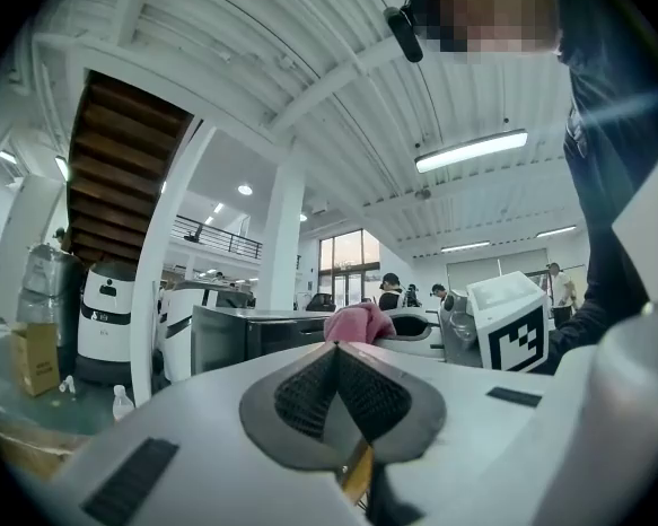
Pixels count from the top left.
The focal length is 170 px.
farther from camera (the spot at column 373, row 124 vs the spot at column 417, row 229): The spot at column 417, row 229.
farther from camera (the spot at column 475, row 176 vs the spot at column 386, row 219): The spot at column 386, row 219.
farther from camera (the spot at column 238, row 115 vs the spot at column 338, row 161): The spot at column 338, row 161.
